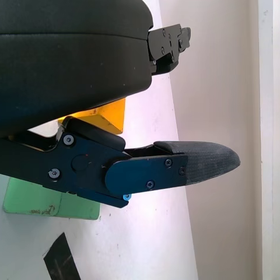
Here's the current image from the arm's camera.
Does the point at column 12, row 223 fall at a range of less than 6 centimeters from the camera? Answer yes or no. No.
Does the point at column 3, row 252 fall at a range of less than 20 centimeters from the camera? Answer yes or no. Yes.
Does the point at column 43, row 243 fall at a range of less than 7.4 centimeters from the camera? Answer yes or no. No.
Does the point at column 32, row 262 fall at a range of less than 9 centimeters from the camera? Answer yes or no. No.
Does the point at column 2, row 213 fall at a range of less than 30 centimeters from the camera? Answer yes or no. Yes.
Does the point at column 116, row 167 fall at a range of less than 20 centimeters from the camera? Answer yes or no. Yes.
